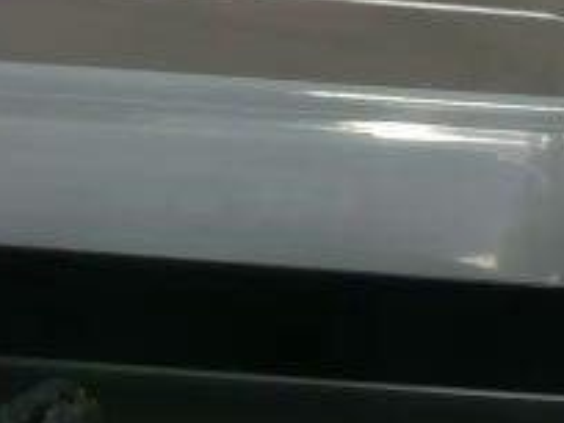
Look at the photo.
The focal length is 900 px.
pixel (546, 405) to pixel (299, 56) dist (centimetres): 18
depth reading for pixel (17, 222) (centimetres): 32
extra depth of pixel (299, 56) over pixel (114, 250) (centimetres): 8
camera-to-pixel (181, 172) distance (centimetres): 29
